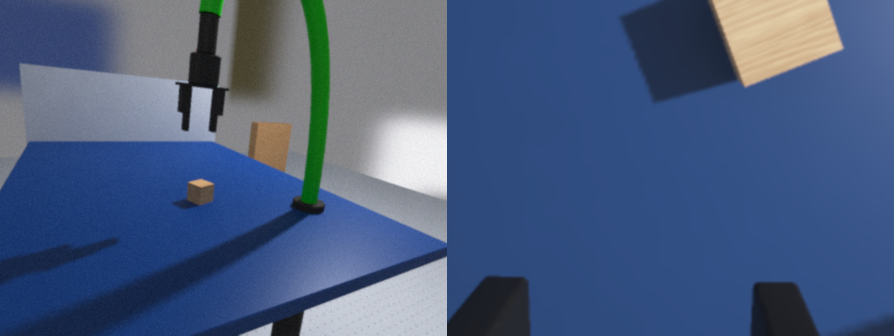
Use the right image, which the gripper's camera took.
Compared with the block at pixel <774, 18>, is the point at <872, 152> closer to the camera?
no
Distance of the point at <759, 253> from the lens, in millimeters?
Maybe 358 millimeters.
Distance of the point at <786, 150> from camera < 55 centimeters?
yes
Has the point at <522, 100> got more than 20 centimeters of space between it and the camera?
yes
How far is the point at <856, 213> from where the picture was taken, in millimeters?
Around 350 millimeters.
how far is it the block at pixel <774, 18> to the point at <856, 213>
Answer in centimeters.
Best guess: 13.9 centimeters.
